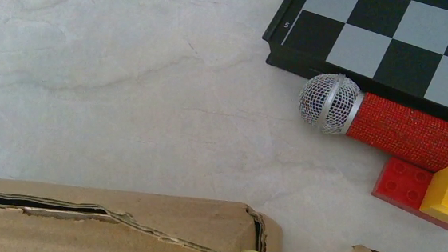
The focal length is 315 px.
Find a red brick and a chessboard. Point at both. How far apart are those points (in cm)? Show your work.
Red brick: at (399, 182), depth ≈ 24.3 cm
Chessboard: at (411, 21), depth ≈ 25.5 cm
Difference across the image ≈ 13.1 cm
Depth difference = 25.5 − 24.3 = 1.2 cm
Total distance = √(difference across the image² + depth difference²) = √(13.1² + 1.2²) = 13.2 cm
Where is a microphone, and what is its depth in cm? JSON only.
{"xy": [379, 121], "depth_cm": 23.8}
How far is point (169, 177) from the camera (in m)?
0.300
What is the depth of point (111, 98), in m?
0.337
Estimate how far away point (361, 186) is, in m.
0.266
